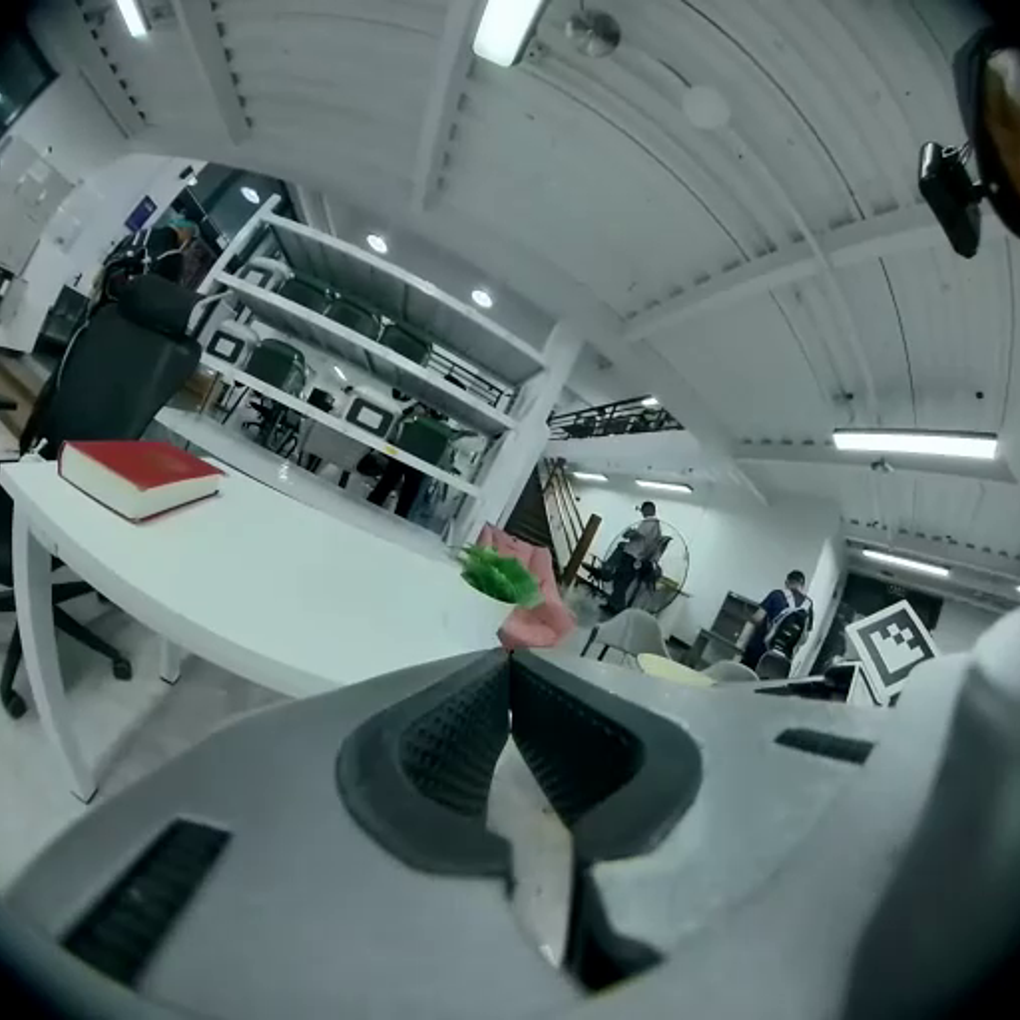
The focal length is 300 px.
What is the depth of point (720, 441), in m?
2.828
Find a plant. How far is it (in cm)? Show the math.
Location: (499, 576)
Opposite edges: (461, 561), (539, 592)
Apparent span = sqrt((539 - 461)^2 + (592 - 561)^2) = 84 px
Actual span ≈ 13.6 cm
Depth = focal length * actual span / apparent span = 300 * 13.6 / 84 = 48.6 cm
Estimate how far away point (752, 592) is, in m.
3.053
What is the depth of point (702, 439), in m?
2.813
